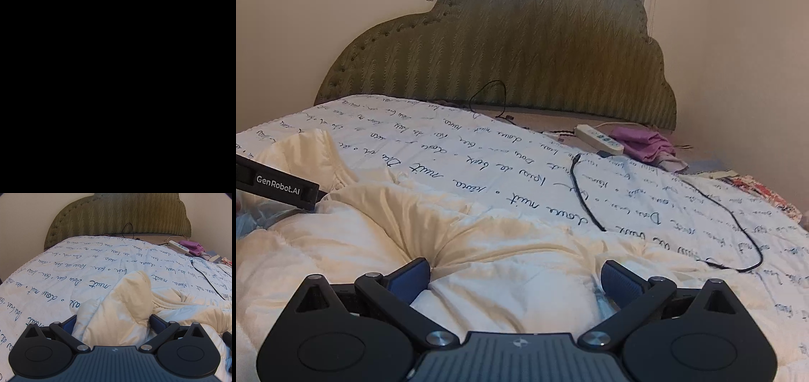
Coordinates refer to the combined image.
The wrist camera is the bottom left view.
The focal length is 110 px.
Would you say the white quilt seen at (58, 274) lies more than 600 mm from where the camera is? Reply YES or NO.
NO
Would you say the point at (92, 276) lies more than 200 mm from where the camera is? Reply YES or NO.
YES
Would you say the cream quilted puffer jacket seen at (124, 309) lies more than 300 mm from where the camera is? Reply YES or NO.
NO
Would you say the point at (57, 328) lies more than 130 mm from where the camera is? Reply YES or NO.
NO
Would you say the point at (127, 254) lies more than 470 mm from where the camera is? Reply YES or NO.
NO
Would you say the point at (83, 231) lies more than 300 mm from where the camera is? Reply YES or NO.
YES
